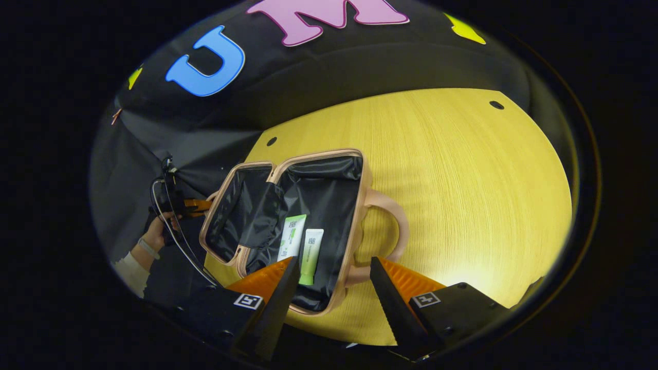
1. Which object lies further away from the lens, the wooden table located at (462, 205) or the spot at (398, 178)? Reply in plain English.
Looking at the wooden table located at (462, 205) and the spot at (398, 178), the one further back is the spot at (398, 178).
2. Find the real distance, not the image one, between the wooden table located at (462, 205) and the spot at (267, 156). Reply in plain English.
Between the wooden table located at (462, 205) and the spot at (267, 156), the distance is 624 mm.
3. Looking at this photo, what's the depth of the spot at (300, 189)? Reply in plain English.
The distance from the camera to the spot at (300, 189) is 389 mm.
